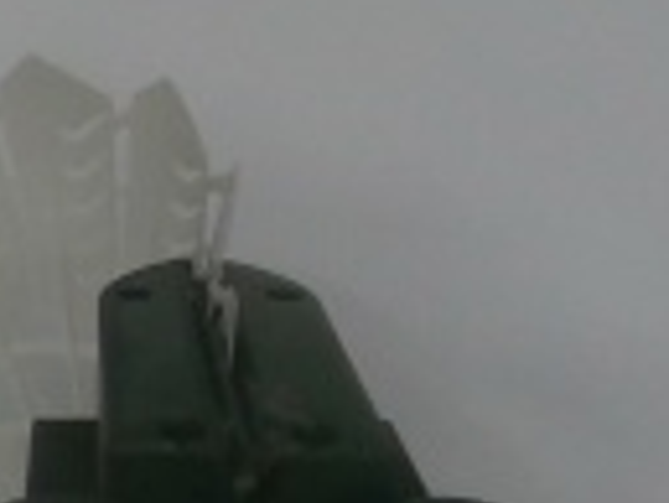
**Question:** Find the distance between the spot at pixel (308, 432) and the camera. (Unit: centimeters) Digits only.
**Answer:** 8.5

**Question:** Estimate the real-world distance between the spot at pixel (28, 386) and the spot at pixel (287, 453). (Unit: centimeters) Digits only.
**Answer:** 8.5

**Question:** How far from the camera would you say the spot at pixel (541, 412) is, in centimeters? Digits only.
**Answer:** 20.5

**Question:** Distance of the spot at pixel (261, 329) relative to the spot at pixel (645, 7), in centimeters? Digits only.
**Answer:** 16.7

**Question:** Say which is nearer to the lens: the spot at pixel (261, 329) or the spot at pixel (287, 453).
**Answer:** spot at pixel (287, 453)

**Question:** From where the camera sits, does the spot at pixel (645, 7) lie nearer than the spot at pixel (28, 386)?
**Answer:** No

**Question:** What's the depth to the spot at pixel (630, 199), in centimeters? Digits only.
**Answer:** 22.7

